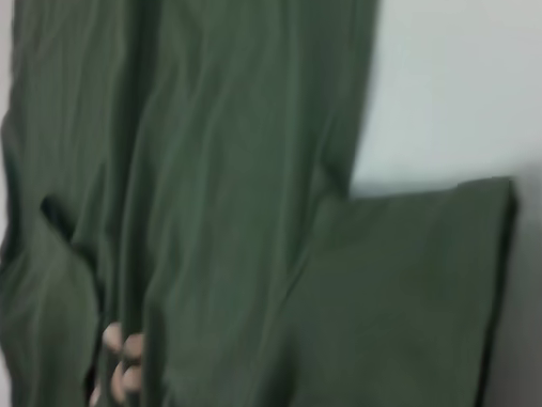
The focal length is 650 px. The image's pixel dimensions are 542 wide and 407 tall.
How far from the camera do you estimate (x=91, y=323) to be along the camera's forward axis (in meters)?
0.43

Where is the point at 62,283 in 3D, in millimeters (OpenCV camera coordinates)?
(-151, 58, 477)

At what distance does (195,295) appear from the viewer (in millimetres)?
350

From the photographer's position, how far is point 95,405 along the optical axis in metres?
0.42

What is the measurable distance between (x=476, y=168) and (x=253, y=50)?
147 millimetres

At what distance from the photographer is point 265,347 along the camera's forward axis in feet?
0.93

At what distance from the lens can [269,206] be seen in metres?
0.31

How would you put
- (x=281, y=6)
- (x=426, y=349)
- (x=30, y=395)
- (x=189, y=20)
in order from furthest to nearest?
(x=30, y=395)
(x=189, y=20)
(x=281, y=6)
(x=426, y=349)

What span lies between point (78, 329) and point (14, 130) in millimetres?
261

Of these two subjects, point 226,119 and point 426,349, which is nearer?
point 426,349

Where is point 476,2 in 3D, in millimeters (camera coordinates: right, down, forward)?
(75, -74, 239)

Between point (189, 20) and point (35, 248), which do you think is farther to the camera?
point (35, 248)

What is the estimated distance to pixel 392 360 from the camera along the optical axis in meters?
0.24

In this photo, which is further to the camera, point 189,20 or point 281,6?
point 189,20

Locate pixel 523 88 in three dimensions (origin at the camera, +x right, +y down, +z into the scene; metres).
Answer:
(0.085, -0.039, 0.219)

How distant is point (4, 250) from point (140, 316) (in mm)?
259

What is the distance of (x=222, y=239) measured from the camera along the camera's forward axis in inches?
13.25

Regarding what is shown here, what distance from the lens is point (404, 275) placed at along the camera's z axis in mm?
237

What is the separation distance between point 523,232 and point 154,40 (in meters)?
0.28

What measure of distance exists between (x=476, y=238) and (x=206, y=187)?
0.17 metres

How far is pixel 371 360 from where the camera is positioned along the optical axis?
0.24m

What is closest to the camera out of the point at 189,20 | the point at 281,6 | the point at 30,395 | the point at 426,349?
the point at 426,349

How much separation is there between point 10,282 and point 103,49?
21.7 cm
